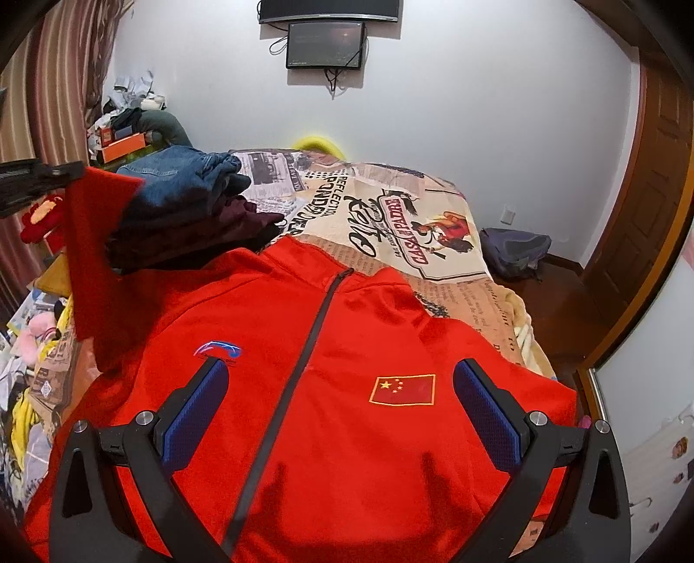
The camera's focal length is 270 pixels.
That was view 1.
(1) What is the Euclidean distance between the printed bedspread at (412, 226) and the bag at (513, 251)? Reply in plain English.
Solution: A string stretched from the printed bedspread at (412, 226) to the bag at (513, 251) would measure 0.993 m.
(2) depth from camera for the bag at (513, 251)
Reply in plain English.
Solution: The camera's distance to the bag at (513, 251) comes out to 1.225 m.
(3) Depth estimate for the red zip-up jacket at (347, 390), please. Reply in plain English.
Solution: The photo places the red zip-up jacket at (347, 390) at a depth of 0.240 m.
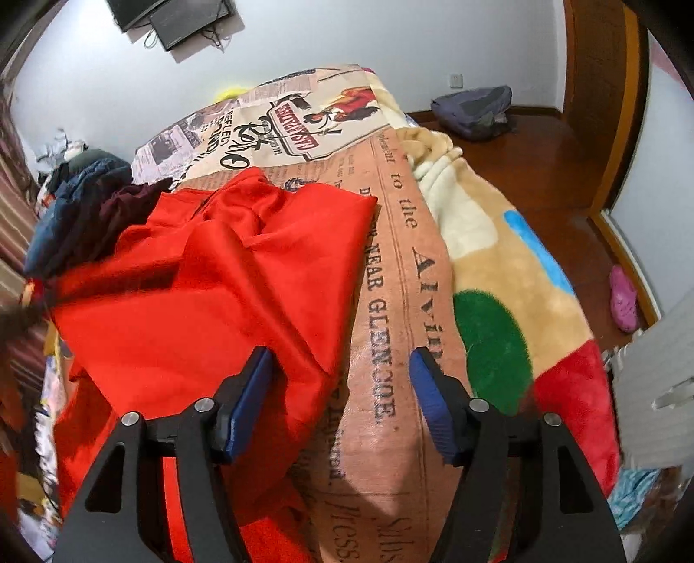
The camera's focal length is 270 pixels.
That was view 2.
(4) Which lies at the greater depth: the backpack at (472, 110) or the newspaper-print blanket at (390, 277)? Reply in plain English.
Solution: Ranking the backpack at (472, 110) and the newspaper-print blanket at (390, 277) by depth, the farther comes out as the backpack.
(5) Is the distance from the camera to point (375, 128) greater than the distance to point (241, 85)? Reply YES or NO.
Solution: NO.
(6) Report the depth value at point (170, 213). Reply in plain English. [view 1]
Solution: The camera's distance to point (170, 213) comes out to 0.294 m.
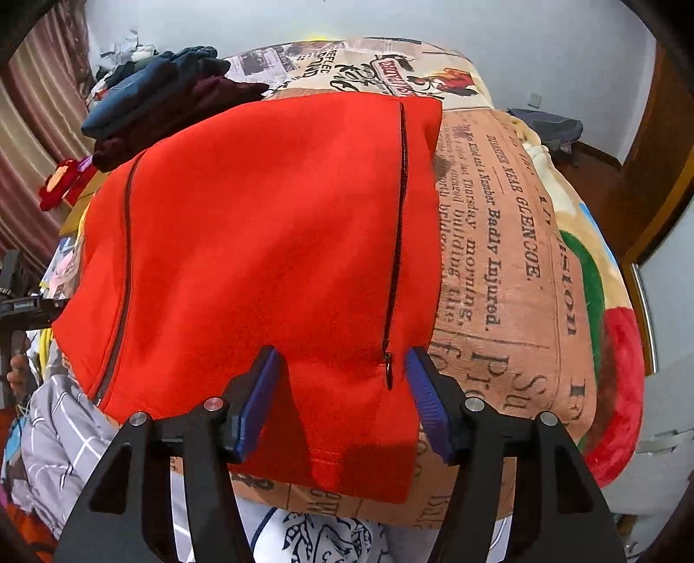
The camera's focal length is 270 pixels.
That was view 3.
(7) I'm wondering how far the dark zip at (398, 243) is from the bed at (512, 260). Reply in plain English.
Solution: The estimated distance from the dark zip at (398, 243) to the bed at (512, 260) is 0.063 m.
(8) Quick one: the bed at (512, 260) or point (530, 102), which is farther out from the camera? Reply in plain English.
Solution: Ranking point (530, 102) and the bed at (512, 260) by depth, the farther comes out as point (530, 102).
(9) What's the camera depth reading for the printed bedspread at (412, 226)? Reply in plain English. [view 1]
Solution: The printed bedspread at (412, 226) lies at roughly 0.607 m from the camera.
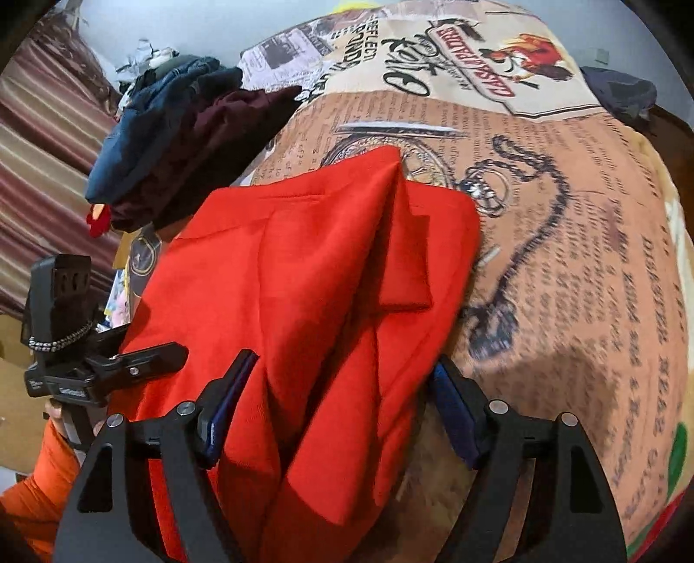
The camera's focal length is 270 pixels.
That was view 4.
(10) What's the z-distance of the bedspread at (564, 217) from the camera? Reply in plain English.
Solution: From the lens, the bedspread at (564, 217) is about 0.108 m away.
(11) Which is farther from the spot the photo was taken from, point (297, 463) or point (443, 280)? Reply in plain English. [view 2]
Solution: As for point (297, 463) and point (443, 280), the farther away is point (443, 280).
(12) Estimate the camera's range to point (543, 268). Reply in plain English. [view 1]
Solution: The estimated depth of point (543, 268) from the camera is 1.460 m.
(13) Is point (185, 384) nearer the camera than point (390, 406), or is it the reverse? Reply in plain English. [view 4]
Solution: Comparing point (185, 384) with point (390, 406), the nearer to the camera is point (390, 406).
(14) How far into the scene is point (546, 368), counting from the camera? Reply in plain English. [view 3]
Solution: Point (546, 368) appears at a camera distance of 0.091 m.
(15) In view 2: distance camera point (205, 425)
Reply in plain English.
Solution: The distance between the lens and point (205, 425) is 0.065 m.
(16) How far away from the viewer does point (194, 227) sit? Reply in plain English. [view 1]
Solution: From the look of it, point (194, 227) is 0.326 m from the camera.
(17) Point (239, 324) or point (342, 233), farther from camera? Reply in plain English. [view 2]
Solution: Comparing how far point (239, 324) and point (342, 233) are from the camera, the farther is point (342, 233).
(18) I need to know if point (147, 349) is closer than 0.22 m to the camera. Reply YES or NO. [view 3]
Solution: YES.
